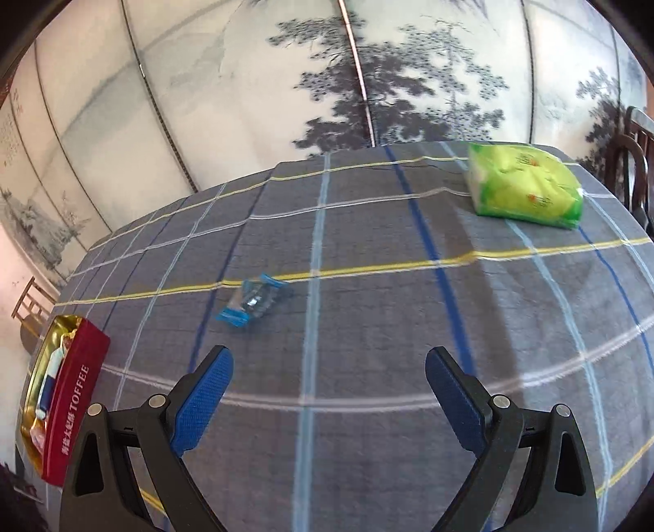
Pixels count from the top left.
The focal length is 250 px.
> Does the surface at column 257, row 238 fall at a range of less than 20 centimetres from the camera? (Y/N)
N
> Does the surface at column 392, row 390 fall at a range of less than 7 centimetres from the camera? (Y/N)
N
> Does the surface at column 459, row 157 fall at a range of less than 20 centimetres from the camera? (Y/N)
N
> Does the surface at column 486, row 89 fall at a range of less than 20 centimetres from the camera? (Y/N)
N
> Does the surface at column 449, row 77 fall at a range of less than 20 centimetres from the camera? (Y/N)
N
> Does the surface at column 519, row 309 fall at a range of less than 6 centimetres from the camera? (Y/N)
N
